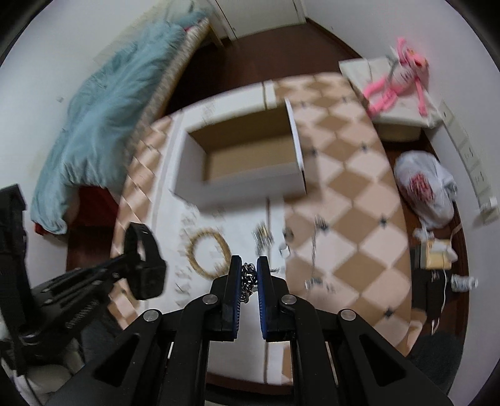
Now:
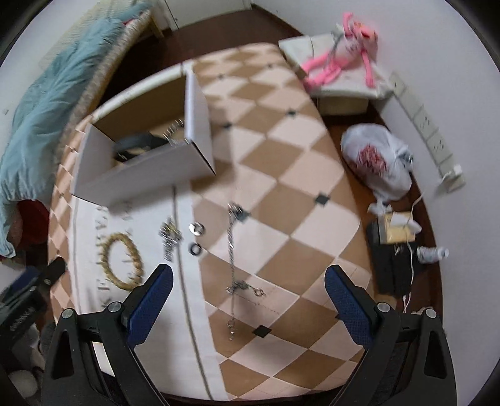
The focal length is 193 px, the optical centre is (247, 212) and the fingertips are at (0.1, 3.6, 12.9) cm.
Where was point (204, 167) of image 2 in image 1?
[300, 186]
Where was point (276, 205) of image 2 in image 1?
[350, 222]
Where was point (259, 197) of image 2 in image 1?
[338, 214]
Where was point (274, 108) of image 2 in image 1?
[350, 141]
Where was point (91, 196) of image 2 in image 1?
[189, 194]
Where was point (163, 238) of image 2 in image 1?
[256, 238]
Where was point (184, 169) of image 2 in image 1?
[283, 185]
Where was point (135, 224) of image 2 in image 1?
[227, 223]
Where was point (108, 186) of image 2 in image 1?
[214, 192]
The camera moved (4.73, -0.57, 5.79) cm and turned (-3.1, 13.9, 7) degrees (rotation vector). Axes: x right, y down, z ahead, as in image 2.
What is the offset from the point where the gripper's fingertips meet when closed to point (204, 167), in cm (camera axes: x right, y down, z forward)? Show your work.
In image 1: (300, 186)
Lens distortion: too large to triangulate
Depth ≈ 19.6 cm
Right of the camera ≈ -4.6 cm
Down from the camera ≈ -4.7 cm
From the fingertips = (right, down, depth) - fingertips = (-4.6, -4.7, 19.6) - (0.1, 3.6, 12.9) = (-4.7, -8.3, 6.7) cm
Between the fingers? no
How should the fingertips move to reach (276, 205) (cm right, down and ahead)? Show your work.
In image 1: (350, 222)
Lens distortion: too large to triangulate
Depth ≈ 19.5 cm
Right of the camera = (x - centre x) × depth / focal length = (276 - 247) × 19.5 / 193 = 2.9 cm
Down from the camera = (y - centre y) × depth / focal length = (205 - 212) × 19.5 / 193 = -0.7 cm
From the fingertips = (right, down, depth) - fingertips = (2.9, -0.7, 19.5) - (0.1, 3.6, 12.9) = (2.8, -4.3, 6.6) cm
Between the fingers? no
